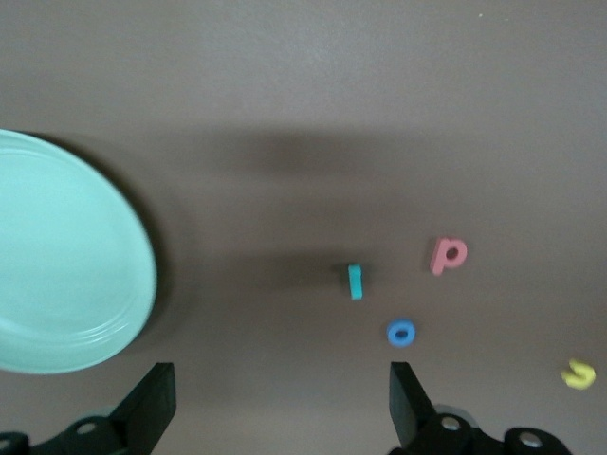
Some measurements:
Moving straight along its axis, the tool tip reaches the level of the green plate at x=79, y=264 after 13.3cm.
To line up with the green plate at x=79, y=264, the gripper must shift left.
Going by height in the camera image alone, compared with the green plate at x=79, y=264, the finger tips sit lower.
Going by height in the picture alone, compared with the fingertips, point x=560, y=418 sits lower.
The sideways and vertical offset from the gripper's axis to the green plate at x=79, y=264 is 17.3cm to the left and 2.4cm up.
